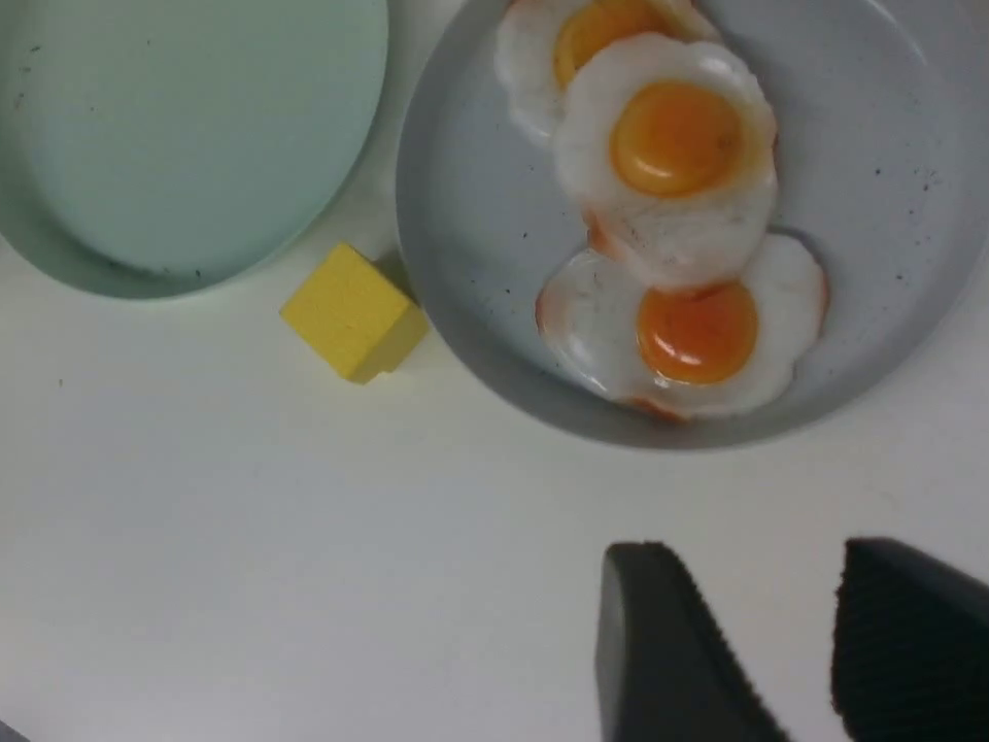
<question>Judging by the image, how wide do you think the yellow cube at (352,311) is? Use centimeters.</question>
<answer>around 4.6 cm</answer>
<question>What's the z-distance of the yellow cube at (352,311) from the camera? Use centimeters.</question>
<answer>around 31.7 cm</answer>
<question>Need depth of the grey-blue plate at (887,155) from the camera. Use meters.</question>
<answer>around 0.301 m</answer>
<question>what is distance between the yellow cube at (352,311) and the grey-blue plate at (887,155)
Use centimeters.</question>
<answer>around 17.9 cm</answer>
